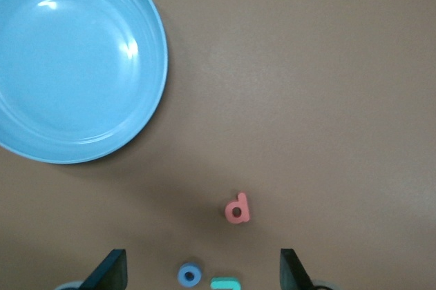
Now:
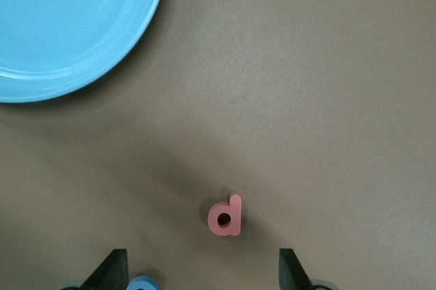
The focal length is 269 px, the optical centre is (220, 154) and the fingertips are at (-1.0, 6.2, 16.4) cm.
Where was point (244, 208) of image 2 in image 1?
[250, 201]
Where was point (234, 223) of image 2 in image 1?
[244, 212]
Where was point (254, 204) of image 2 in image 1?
[258, 197]
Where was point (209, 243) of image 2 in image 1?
[229, 230]
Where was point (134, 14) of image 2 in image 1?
[151, 88]
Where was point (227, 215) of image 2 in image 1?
[238, 208]
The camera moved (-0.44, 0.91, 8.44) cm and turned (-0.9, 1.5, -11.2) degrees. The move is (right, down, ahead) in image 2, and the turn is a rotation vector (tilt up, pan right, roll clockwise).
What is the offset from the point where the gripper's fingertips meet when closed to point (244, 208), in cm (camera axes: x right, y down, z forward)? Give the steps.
Same point in image 1: (250, 201)
Lens distortion: small, but the parallax is too slight for a reliable depth
Depth ~ 20.8 cm
Right of the camera = (x - centre x) * depth / focal length = (244 - 220) * 20.8 / 269 = 1.9 cm
Down from the camera = (y - centre y) * depth / focal length = (208 - 154) * 20.8 / 269 = 4.2 cm
From the fingertips = (right, down, depth) - fingertips = (1.9, 4.2, 20.8) - (-1.0, 6.2, 16.4) = (2.9, -2.0, 4.4) cm
Would closing now pinch that exact spot? no
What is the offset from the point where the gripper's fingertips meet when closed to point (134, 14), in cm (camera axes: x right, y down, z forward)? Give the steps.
Same point in image 1: (151, 88)
Lens distortion: small
Corrected for the turn = (151, 88) rotated by (0.9, -1.5, 11.2) degrees = (158, 70)
Parallax in y = 70 - 14 = 56 px
Pixels from centre = 70 - 154 = -84 px
Depth = (focal length * move down - pixels from centre * move ahead) / parallax = (269 * 0.91 - (-84) * 8.44) / 56 = (244.79 - (-708.96)) / 56 = 953.75 / 56 = 17.0 cm
Right of the camera = (x - centre x) * depth / focal length = (134 - 220) * 17.0 / 269 = -5.4 cm
Down from the camera = (y - centre y) * depth / focal length = (14 - 154) * 17.0 / 269 = -8.8 cm
From the fingertips = (right, down, depth) - fingertips = (-5.4, -8.8, 17.0) - (-1.0, 6.2, 16.4) = (-4.4, -15.0, 0.6) cm
Would closing now pinch that exact spot? no
